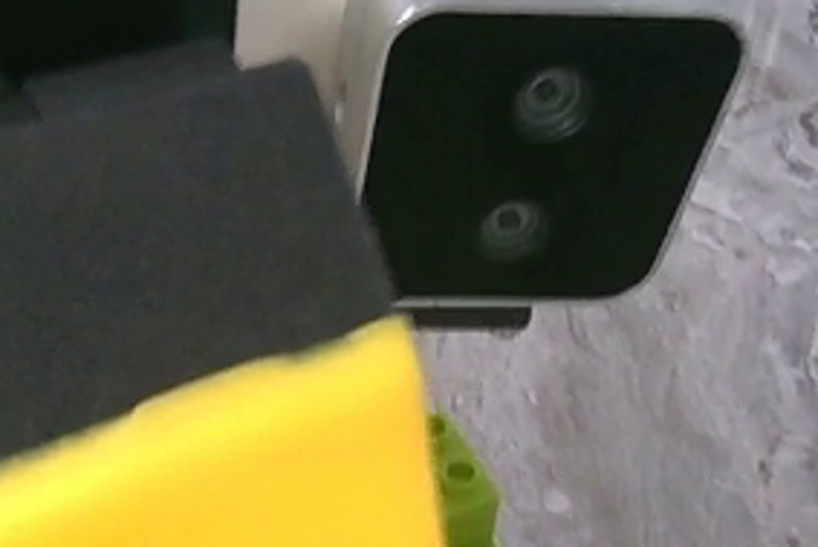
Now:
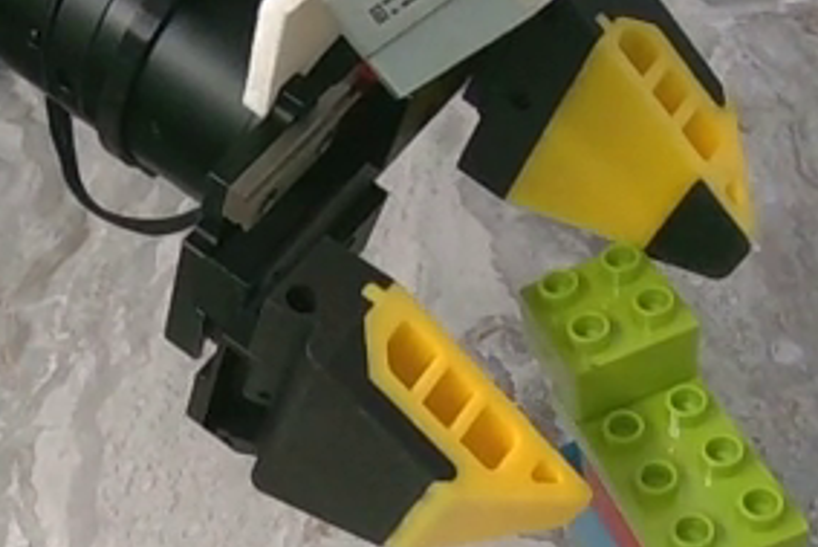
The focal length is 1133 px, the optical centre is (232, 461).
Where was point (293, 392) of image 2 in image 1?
moved
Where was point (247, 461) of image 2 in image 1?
out of view
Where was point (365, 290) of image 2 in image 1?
moved
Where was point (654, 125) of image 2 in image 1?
hidden
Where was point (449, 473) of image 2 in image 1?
out of view
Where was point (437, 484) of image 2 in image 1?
out of view
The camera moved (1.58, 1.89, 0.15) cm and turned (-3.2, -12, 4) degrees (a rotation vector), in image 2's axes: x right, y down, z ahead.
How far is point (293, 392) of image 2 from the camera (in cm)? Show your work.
Same point in image 1: it moved, so can't triangulate
Estimated depth ~ 21.8 cm
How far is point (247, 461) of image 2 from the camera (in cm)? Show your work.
Same point in image 1: out of view, so can't triangulate
Estimated depth ~ 43.4 cm
